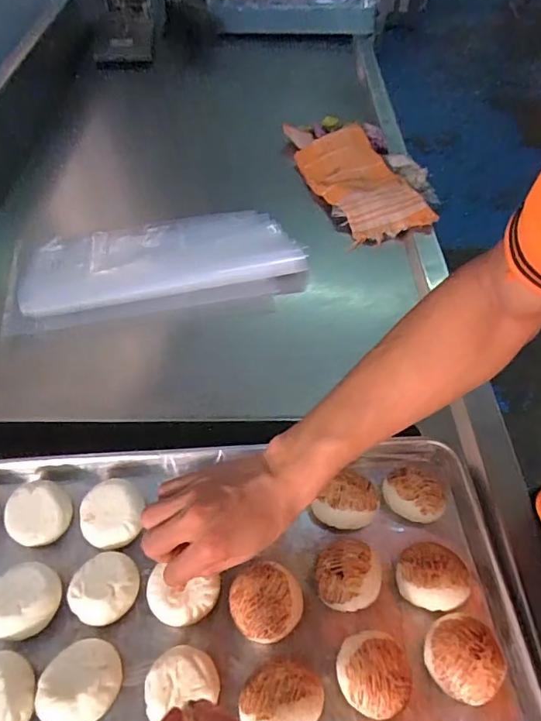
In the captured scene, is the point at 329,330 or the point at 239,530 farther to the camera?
the point at 329,330

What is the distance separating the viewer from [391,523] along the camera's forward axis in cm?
48.5

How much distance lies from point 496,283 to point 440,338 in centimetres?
5.7

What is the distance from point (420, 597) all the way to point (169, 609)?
8.25 inches

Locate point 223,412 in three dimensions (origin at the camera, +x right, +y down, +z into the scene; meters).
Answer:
(-0.052, 0.057, 0.563)

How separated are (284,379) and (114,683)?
0.35 metres

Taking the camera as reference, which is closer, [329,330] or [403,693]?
[403,693]

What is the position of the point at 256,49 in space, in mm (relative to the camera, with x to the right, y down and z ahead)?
(-36, -807, 1304)

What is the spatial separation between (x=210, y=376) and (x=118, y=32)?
1099 mm

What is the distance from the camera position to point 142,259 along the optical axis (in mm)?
697

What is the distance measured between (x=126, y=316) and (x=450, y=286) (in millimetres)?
408

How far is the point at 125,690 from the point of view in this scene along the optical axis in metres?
0.40

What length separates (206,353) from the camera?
2.019ft

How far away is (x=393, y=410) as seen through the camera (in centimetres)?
39.6

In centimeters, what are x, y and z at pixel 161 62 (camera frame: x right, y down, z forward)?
(-26.7, -73.5, 124.5)

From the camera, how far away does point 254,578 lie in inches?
16.24

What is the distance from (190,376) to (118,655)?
0.29m

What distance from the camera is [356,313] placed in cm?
69.0

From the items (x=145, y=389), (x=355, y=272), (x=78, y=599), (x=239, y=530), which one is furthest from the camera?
(x=355, y=272)

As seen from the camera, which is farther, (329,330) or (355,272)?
(355,272)

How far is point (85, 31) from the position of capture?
43.60 inches

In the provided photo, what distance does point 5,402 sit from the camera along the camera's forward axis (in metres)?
0.57

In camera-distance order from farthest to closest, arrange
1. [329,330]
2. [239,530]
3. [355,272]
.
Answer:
[355,272]
[329,330]
[239,530]
